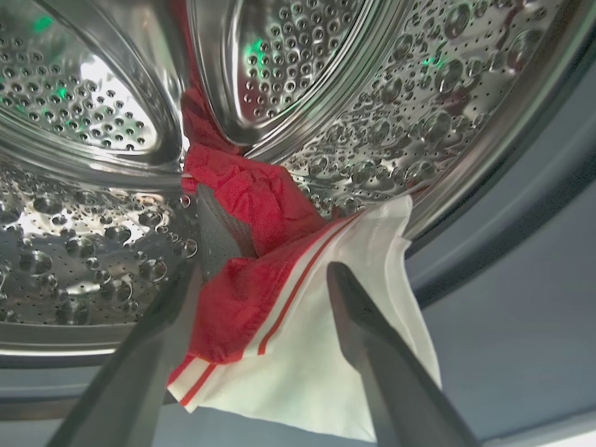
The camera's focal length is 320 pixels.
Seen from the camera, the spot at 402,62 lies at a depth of 31.9 cm.
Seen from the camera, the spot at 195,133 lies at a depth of 39.0 cm.
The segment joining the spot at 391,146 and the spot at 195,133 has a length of 23.2 cm.
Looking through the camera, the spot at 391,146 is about 31.4 cm away.
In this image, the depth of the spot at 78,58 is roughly 30.8 cm.
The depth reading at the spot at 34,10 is 26.9 cm.
